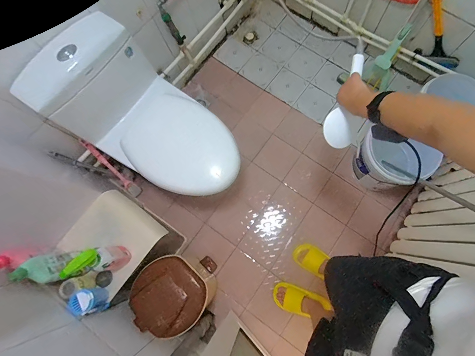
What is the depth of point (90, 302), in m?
0.841
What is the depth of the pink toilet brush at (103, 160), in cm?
125.2
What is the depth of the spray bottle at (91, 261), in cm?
86.4
